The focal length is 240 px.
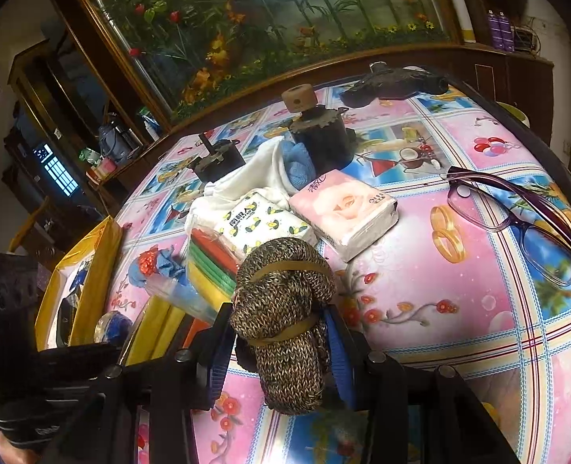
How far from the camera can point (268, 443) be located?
100 millimetres

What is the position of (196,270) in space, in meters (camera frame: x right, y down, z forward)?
(-0.072, 0.030, 0.185)

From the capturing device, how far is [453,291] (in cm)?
12.0

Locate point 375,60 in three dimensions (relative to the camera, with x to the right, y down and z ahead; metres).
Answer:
(0.443, -0.845, 0.913)

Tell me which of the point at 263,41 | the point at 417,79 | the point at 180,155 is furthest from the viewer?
the point at 263,41

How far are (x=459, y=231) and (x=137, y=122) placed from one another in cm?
191.6

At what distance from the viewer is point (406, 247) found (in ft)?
0.517

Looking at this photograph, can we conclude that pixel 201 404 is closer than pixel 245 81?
Yes

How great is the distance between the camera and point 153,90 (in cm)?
125.7

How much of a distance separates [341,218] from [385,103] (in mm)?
301

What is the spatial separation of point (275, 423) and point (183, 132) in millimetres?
1649

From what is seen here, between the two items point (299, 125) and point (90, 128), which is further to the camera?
point (90, 128)

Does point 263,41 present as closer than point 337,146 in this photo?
No

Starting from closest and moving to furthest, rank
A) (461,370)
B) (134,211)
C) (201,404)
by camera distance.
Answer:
(201,404), (461,370), (134,211)

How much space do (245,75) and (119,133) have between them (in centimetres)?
108.0

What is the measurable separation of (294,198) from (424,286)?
0.124m

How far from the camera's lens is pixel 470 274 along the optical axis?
0.396 feet

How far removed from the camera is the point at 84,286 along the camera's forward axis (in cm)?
24.5

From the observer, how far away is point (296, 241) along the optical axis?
0.121 meters

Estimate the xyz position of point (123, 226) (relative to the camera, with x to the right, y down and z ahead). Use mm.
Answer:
(-346, -17, 439)

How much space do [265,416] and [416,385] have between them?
0.316ft

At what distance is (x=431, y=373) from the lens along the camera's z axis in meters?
0.065

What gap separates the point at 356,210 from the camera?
0.166 metres
